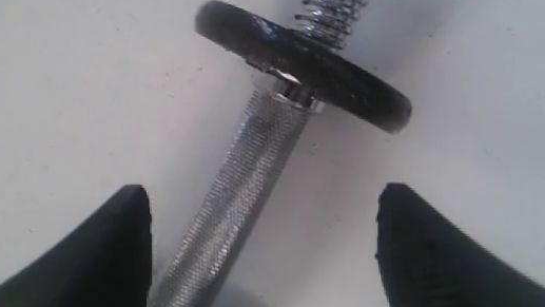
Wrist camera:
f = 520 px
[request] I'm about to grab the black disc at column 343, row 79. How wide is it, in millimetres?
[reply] Probably around 14 mm.
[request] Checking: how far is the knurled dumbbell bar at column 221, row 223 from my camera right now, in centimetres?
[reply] Roughly 19.2 cm.
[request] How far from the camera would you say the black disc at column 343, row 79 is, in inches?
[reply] I'd estimate 6.3 in.
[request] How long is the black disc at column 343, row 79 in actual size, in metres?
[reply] 0.082 m, roughly.
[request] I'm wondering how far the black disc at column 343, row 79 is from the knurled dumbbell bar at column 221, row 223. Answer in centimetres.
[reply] Approximately 7.3 cm.
